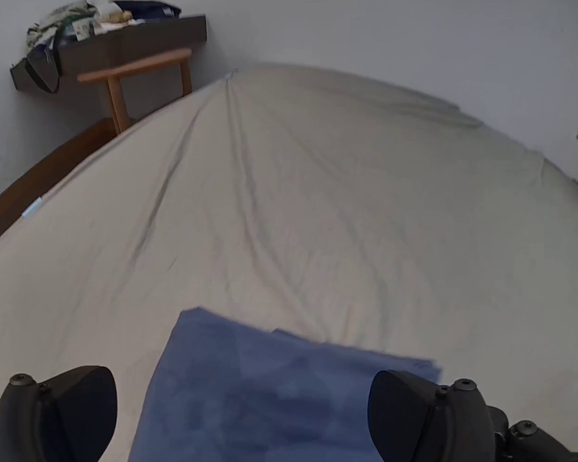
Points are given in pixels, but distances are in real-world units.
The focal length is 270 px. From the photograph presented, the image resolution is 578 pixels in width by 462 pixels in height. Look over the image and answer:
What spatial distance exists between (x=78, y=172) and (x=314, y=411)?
557 millimetres

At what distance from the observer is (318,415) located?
0.191m

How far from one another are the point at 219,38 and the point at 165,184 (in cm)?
109.1

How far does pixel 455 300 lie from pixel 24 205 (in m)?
1.833

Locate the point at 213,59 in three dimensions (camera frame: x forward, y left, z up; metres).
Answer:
(1.132, 0.348, 0.879)

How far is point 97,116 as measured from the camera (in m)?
1.410

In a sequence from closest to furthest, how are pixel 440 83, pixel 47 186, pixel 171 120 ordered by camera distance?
1. pixel 171 120
2. pixel 440 83
3. pixel 47 186

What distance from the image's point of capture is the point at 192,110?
0.611 metres

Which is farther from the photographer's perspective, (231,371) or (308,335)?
(308,335)

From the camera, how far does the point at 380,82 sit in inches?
39.47

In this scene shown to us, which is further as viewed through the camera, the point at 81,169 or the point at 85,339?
the point at 81,169

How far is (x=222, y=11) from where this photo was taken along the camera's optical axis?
3.103 feet

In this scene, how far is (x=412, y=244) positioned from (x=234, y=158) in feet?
1.074

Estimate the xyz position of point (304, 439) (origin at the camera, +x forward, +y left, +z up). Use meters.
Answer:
(0.176, -0.020, -0.172)

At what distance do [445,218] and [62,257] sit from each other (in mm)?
603

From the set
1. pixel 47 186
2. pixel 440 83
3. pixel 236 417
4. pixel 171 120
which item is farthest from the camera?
pixel 47 186

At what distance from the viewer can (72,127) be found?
4.075ft

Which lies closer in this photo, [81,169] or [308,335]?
[308,335]

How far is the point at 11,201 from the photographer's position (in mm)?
943

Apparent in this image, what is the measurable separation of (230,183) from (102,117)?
5.770ft

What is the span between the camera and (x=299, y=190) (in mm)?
413

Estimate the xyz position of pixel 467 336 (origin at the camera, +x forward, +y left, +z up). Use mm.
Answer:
(272, -229, -126)

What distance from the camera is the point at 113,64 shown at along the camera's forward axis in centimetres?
65.3
